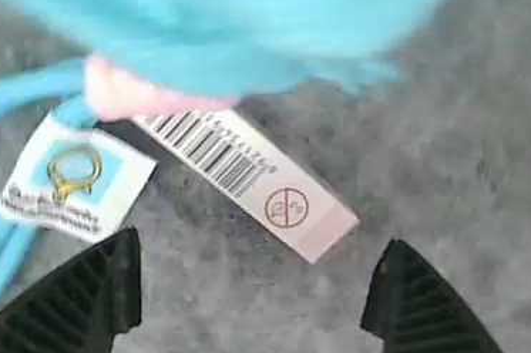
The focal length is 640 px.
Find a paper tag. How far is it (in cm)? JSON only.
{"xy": [248, 182], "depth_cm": 14.5}
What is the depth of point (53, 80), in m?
0.145
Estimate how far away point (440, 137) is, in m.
0.162
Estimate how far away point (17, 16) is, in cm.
14.5
